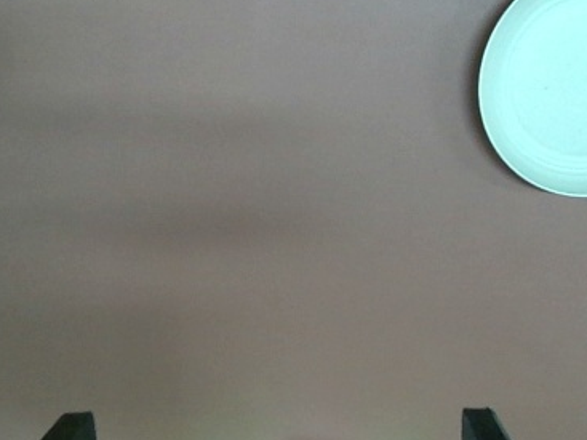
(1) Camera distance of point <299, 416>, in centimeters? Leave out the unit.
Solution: 72.8
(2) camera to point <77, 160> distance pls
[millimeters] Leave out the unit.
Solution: 651
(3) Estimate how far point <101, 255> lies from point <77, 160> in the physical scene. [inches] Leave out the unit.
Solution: 4.2
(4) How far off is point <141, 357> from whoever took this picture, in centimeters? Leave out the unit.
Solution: 71.9
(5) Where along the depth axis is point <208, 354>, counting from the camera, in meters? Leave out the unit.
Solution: 0.711
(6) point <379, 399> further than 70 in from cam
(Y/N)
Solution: N
